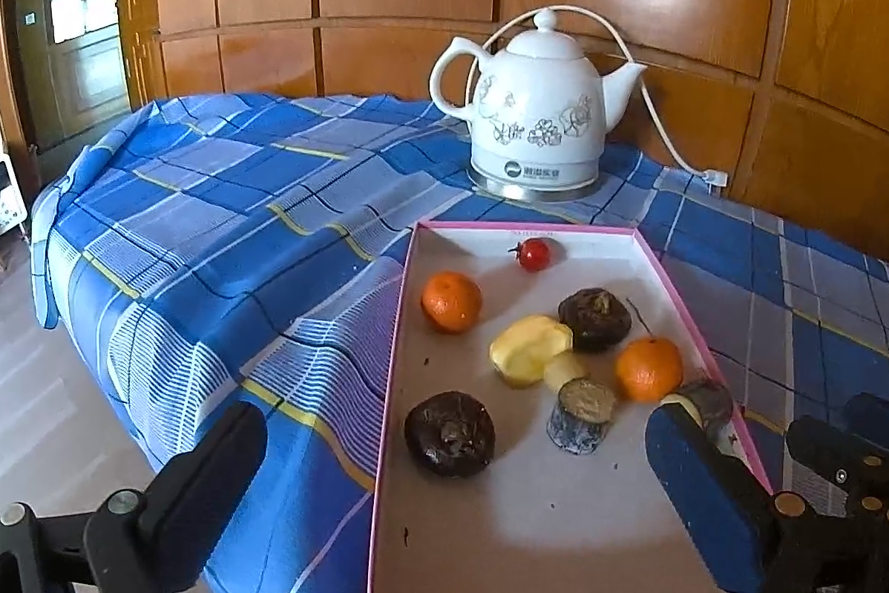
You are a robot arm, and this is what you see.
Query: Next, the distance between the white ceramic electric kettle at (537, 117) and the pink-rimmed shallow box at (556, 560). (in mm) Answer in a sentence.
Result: The distance separating the white ceramic electric kettle and the pink-rimmed shallow box is roughly 376 mm.
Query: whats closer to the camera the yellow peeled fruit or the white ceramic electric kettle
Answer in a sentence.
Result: Weighing the yellow peeled fruit against the white ceramic electric kettle for camera distance, the nearer is the yellow peeled fruit.
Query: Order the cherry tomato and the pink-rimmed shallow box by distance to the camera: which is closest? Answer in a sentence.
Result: Between the cherry tomato and the pink-rimmed shallow box, the one closer to the camera is the pink-rimmed shallow box.
